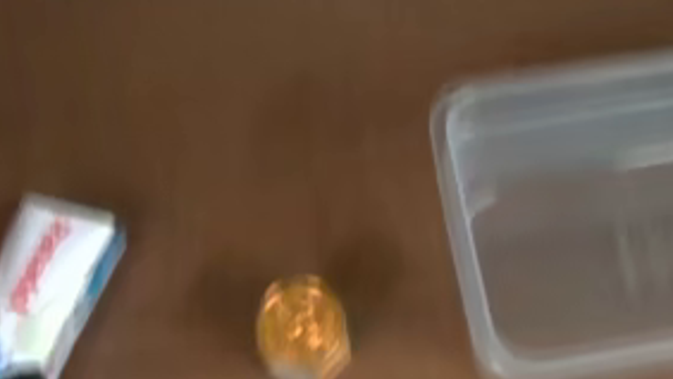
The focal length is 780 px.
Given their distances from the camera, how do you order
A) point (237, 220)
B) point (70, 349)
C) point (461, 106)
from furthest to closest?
point (237, 220), point (70, 349), point (461, 106)

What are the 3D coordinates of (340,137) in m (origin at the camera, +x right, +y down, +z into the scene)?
(0.004, -0.031, 0.455)

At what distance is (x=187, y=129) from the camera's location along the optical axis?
1.525 feet

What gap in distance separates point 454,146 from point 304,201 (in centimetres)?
11.6

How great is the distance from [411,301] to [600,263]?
105 millimetres

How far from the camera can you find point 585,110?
1.210 ft

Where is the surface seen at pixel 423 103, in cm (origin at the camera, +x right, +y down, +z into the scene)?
(5.3, -5.2, 46.0)

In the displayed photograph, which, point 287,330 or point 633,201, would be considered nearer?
point 287,330

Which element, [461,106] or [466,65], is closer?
[461,106]

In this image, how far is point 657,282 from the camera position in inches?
15.93

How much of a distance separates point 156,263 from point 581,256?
0.23 meters

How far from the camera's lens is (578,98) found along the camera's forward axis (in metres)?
0.36

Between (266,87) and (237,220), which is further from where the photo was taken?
(266,87)

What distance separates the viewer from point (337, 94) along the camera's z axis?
0.47 metres

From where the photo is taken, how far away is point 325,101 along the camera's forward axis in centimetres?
46.6

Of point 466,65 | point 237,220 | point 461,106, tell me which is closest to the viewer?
point 461,106

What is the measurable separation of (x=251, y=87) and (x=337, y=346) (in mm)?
177

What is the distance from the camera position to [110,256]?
418 millimetres

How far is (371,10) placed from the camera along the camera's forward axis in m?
0.49

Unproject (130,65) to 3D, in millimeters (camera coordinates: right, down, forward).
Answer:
(-123, -76, 486)

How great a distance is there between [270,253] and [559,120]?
0.556 feet

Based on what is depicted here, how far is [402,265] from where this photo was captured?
0.42 metres

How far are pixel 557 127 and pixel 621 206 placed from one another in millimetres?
76
